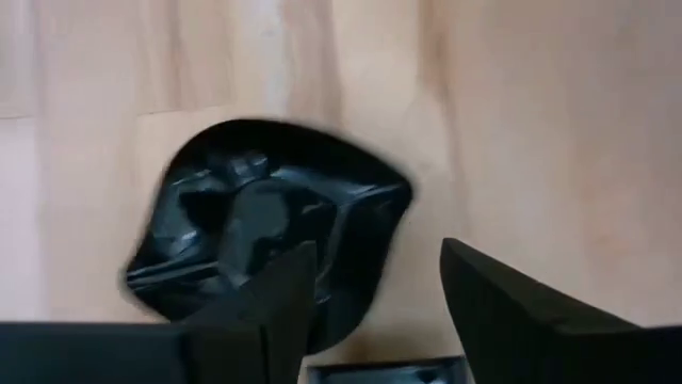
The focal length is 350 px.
Right or left: which way to slide the gripper toward the wavy-edged plate at (266, 235)? Return JSON.
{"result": "left"}
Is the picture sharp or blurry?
somewhat blurry
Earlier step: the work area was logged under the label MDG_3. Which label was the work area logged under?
MDG_3
How much approach distance remains between the fingertips and the wavy-edged plate at (266, 235), in centimetres? Return JSON.
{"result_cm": 2.1}
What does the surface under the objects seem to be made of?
wood
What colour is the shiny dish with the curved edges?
black
